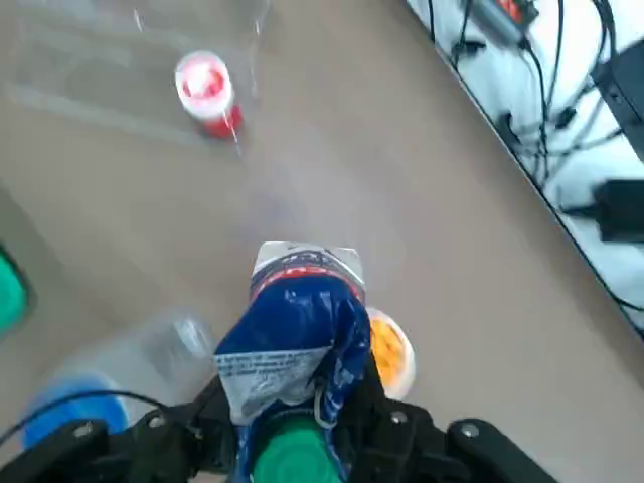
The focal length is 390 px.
In camera coordinates, the spot at pixel x=419, y=289 has a depth of 52cm.
In camera coordinates, the spot at pixel x=35, y=321 has a depth of 49cm.
In camera coordinates, the spot at pixel x=569, y=401 has a depth of 54cm.
In camera coordinates, the spot at pixel x=69, y=301 has a depth of 49cm.
In camera coordinates, the spot at pixel x=55, y=341 has a depth of 49cm.
In camera coordinates, the spot at pixel x=142, y=306 has a depth of 50cm.
By my estimate, the spot at pixel x=445, y=142 is 53cm from the camera.
The spot at pixel x=35, y=321 and the spot at pixel x=69, y=301 are 5cm apart.
